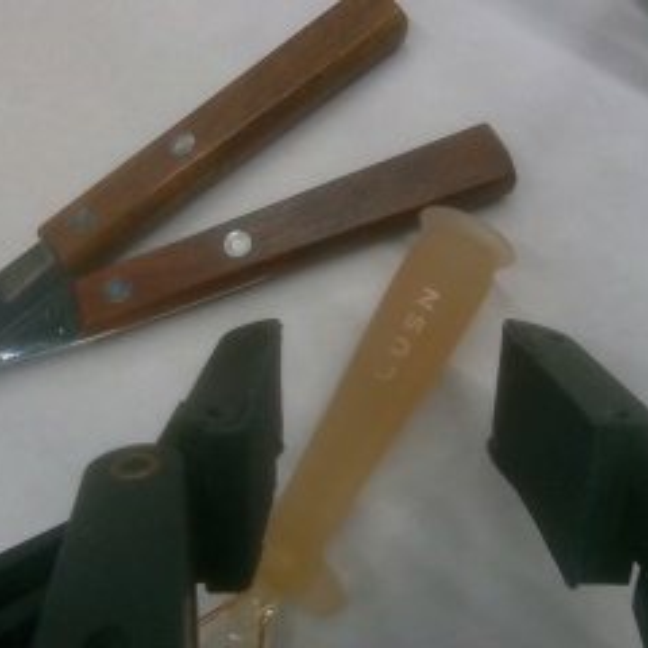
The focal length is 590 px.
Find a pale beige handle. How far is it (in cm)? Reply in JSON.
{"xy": [444, 279], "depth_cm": 11.1}
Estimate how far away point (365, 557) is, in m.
0.117
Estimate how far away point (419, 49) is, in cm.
14.6
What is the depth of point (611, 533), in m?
0.072
